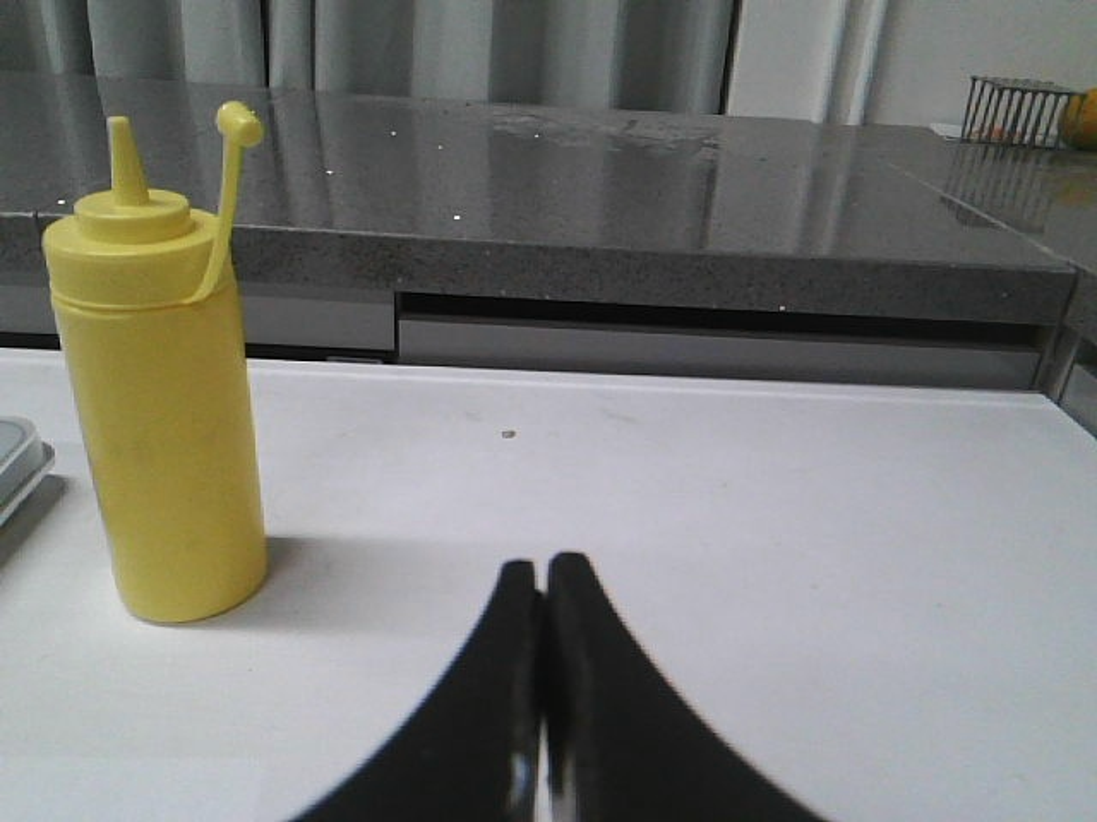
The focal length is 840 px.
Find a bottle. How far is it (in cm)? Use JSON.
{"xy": [143, 281], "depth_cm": 29.4}
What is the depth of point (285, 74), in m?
1.071
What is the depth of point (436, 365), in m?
0.607
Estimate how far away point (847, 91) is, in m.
1.077
